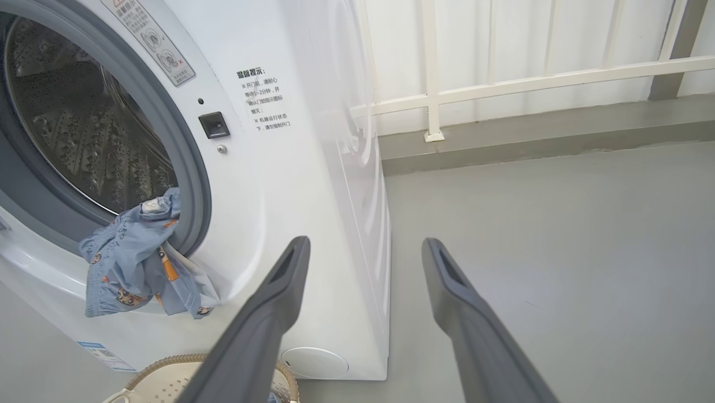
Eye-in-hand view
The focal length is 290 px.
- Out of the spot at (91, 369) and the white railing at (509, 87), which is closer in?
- That would be the spot at (91, 369).
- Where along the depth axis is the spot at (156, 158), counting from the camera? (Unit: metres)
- Roughly 0.61 m.
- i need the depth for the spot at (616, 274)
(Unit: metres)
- Around 0.52 m.
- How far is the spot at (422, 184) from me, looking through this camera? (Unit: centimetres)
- I'd estimate 93 cm.
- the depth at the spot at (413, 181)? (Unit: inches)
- It's about 38 in away.
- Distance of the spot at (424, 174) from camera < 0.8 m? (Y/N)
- N
